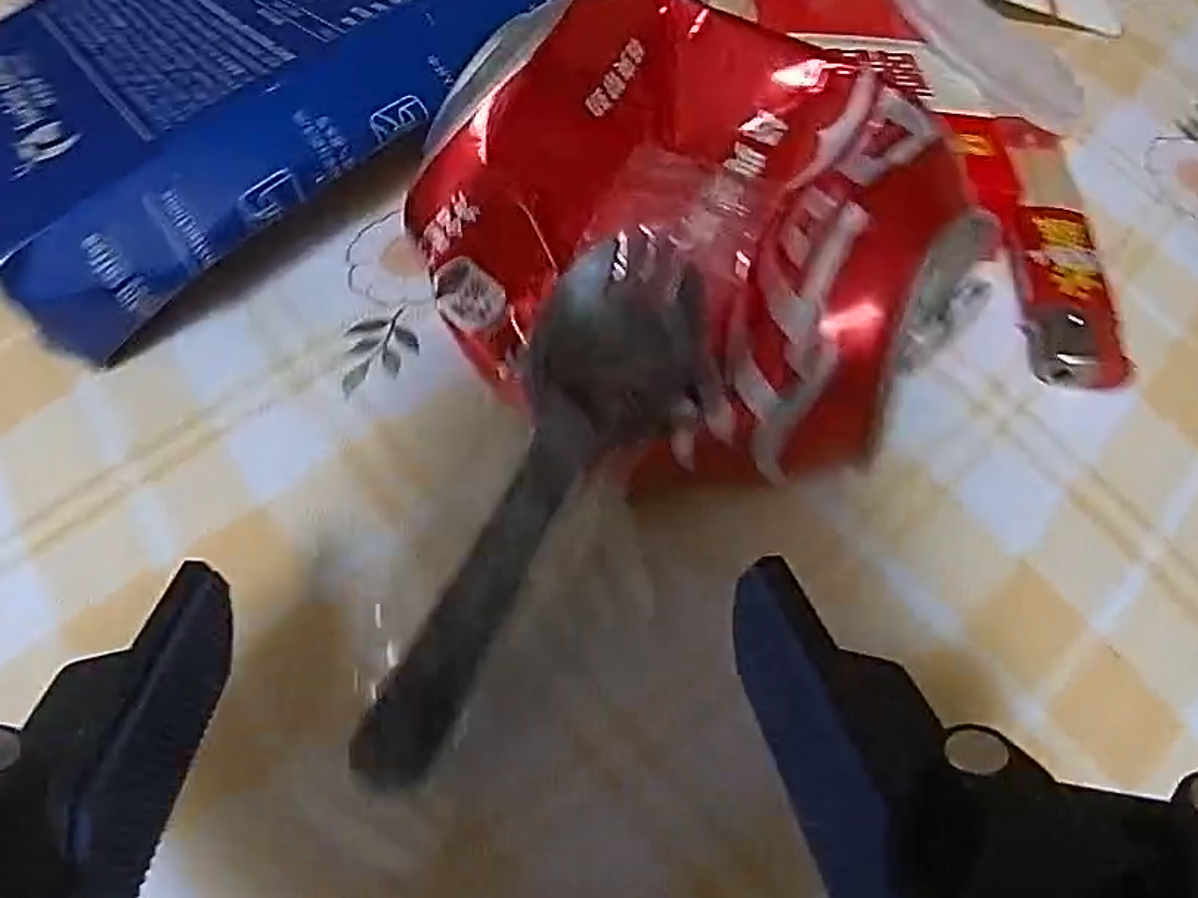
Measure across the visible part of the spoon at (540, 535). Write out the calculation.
True size ≈ 9.1 cm
Endpoints: (453, 733), (668, 245)
Size in pixels = √((668 − 453)² + (733 − 245)²) = 533 px
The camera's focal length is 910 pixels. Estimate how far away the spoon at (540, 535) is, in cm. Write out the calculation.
Distance = focal length × true size / size in pixels = 910 × 9.1 / 533 = 15.5 cm
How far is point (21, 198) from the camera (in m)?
0.176
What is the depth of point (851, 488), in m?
0.162
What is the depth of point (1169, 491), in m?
0.148
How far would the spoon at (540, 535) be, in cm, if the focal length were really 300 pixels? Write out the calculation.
Distance = focal length × true size / size in pixels = 300 × 9.1 / 533 = 5.1 cm
